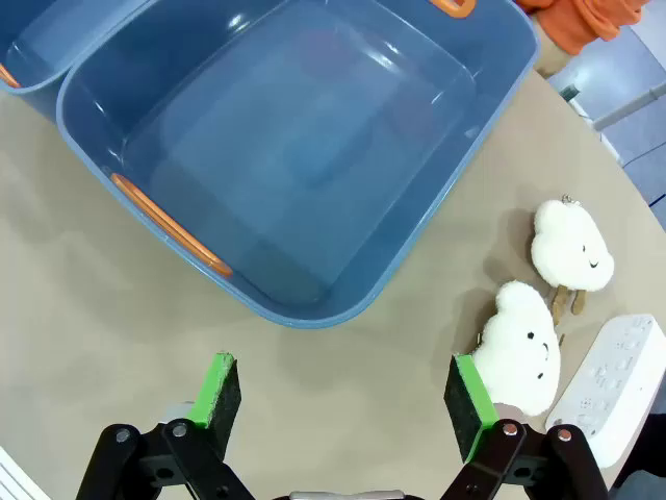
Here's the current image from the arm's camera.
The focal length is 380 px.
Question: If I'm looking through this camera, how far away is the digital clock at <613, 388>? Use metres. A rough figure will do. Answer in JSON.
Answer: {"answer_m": 0.23}

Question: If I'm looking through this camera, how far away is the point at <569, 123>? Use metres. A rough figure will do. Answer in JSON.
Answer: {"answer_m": 0.32}

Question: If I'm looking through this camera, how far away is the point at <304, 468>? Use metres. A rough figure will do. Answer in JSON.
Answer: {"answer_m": 0.24}

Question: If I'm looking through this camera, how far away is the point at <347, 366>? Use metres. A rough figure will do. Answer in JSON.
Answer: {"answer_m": 0.25}

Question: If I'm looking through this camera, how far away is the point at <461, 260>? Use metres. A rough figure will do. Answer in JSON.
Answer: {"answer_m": 0.28}

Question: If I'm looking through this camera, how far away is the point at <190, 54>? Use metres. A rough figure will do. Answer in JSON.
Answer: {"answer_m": 0.23}

